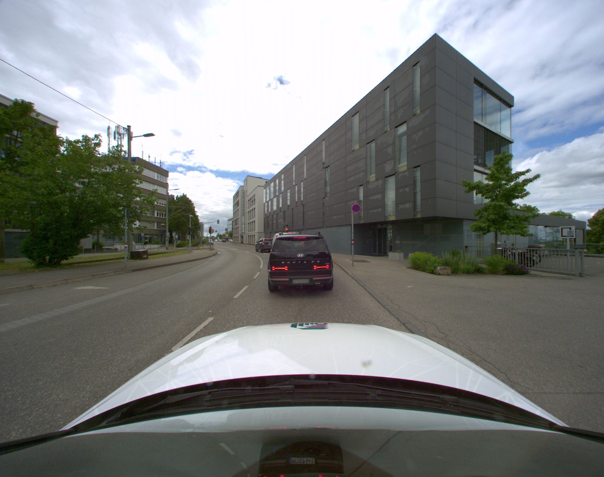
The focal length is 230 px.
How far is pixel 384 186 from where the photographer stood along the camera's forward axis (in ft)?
54.5

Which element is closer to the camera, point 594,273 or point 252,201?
point 594,273

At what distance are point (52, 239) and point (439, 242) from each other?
22.4m

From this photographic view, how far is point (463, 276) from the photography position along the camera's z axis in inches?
341

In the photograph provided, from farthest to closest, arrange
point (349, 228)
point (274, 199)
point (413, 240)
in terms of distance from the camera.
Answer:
1. point (274, 199)
2. point (349, 228)
3. point (413, 240)

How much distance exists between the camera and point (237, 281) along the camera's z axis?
8.37 metres

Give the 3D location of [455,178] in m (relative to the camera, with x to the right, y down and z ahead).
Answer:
(9.19, -3.58, 13.92)

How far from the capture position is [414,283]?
712 cm

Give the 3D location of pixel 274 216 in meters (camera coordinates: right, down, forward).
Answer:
(-5.87, -3.80, 42.26)

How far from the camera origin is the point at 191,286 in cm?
781

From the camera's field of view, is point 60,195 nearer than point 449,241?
Yes

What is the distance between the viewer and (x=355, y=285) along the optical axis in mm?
7286

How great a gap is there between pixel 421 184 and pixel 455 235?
14.9ft

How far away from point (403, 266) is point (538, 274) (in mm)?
5325

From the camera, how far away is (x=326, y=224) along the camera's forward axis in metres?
24.3

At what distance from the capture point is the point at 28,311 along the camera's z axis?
17.0ft

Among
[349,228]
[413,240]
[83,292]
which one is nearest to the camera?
[83,292]

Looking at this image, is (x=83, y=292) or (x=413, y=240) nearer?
(x=83, y=292)

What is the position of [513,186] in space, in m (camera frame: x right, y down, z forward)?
(8.39, -2.01, 9.14)

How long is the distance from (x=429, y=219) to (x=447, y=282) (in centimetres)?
1008

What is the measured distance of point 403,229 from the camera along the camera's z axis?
18.7 m

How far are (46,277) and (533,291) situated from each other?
15898 millimetres

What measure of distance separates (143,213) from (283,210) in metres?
25.4
